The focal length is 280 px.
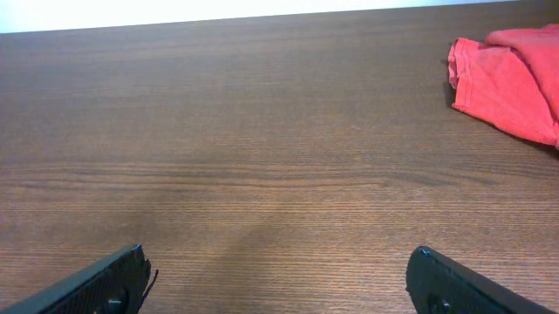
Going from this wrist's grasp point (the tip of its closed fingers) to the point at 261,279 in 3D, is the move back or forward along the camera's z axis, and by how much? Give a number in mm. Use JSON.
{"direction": "forward", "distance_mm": 120}

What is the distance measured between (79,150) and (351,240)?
31.9 cm

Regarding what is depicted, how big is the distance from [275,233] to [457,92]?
10.74 inches

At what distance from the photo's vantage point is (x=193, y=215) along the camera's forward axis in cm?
25.9

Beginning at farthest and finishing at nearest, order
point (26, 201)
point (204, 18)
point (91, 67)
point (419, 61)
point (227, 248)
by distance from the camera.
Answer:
point (204, 18), point (91, 67), point (419, 61), point (26, 201), point (227, 248)

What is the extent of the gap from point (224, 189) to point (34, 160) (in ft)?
0.77

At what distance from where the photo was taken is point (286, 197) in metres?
0.27

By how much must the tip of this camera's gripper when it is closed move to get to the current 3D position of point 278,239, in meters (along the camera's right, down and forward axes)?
(0.001, 0.035, 0.142)

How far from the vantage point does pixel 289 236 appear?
9.36 inches

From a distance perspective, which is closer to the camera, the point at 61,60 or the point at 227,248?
the point at 227,248

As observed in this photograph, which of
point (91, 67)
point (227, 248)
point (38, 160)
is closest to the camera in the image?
point (227, 248)

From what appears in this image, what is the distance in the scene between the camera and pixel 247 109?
0.36 meters

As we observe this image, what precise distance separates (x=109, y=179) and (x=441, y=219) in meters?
0.32

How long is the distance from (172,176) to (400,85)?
0.30m

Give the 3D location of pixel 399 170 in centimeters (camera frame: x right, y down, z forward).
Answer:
(12.0, 1.4, 27.6)

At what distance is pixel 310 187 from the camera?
27.1 cm

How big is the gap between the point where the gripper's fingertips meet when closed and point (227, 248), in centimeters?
15.1

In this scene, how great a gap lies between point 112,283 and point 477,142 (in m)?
0.34

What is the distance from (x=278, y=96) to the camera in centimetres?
37.4

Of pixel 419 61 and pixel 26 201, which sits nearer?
pixel 26 201

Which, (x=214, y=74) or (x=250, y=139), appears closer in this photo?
(x=250, y=139)

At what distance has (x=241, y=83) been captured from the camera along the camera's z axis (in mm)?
401

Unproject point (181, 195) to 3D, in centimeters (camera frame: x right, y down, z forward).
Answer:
(-9.3, 3.9, 27.5)

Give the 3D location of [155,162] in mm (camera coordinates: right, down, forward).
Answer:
(-133, 7, 308)

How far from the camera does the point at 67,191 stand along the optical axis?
0.29m

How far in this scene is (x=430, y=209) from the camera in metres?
0.24

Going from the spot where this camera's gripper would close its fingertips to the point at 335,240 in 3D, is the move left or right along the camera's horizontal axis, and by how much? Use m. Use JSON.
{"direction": "right", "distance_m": 0.049}
